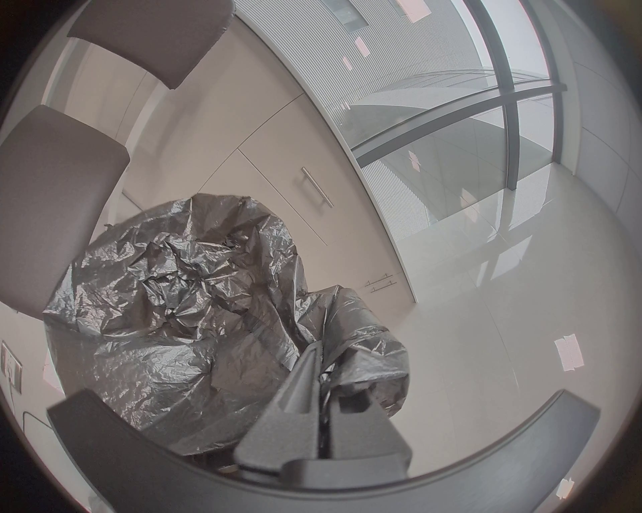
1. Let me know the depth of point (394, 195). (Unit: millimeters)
1070
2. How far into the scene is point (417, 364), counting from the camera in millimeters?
835
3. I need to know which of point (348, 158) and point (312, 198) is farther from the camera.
point (312, 198)
